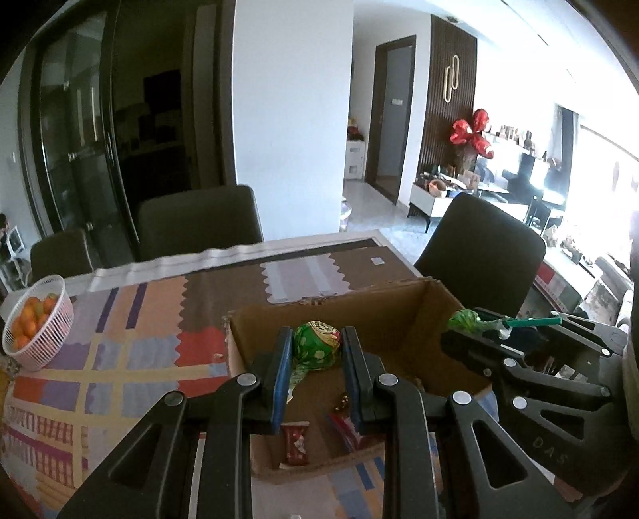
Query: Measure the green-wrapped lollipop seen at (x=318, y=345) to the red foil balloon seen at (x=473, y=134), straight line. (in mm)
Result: 2795 millimeters
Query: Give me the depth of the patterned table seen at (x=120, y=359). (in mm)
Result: 300 millimeters
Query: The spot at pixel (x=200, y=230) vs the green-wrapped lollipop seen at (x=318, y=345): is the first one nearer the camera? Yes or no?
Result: No
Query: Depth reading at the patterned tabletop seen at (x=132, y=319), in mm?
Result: 372 millimeters
